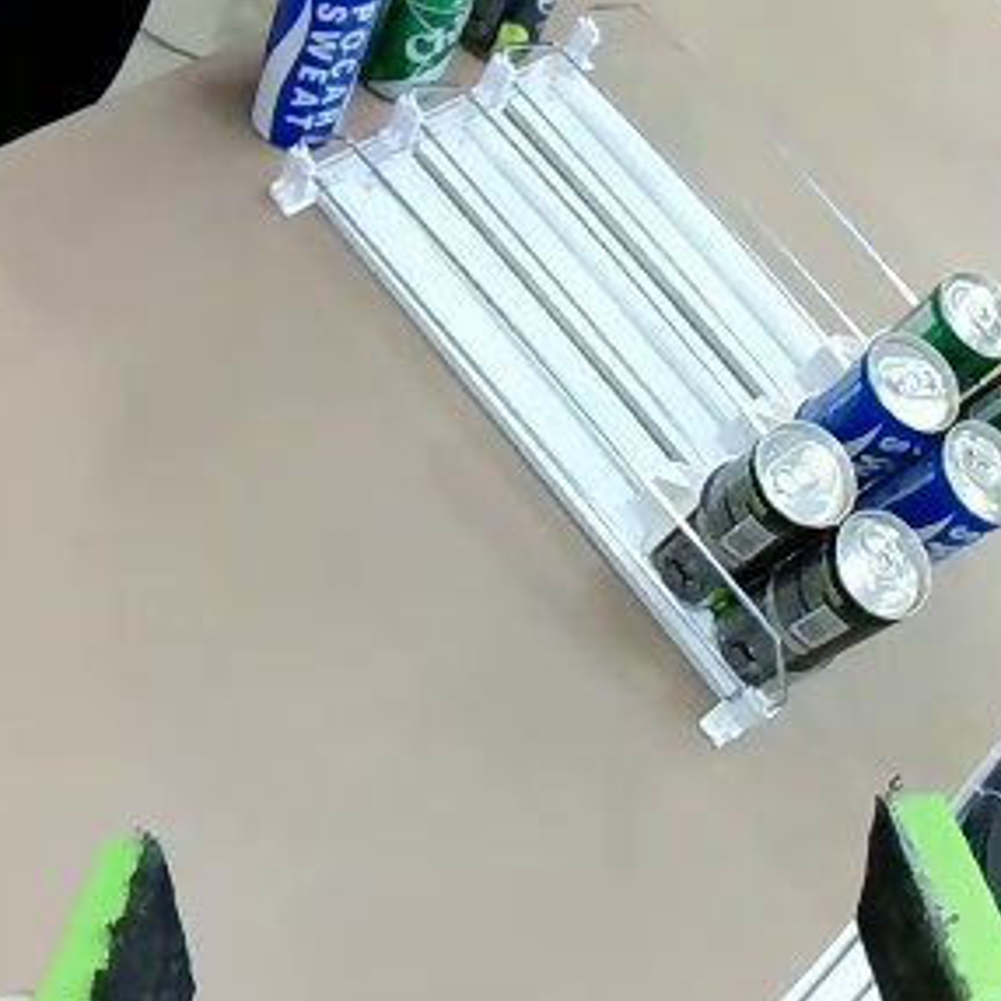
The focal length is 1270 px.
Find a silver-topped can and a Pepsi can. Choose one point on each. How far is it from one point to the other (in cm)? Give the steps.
Silver-topped can: pixel (789, 491), depth ~ 54.1 cm
Pepsi can: pixel (897, 397), depth ~ 55.7 cm
Difference across the image ~ 7.3 cm
Depth difference = 55.7 - 54.1 = 1.6 cm
Distance = sqrt(difference across the image**2 + depth difference**2) = sqrt(7.3**2 + 1.6**2) = 7.5 cm
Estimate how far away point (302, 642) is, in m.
0.584
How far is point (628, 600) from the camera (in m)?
0.639
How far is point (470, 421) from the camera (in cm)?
65.4
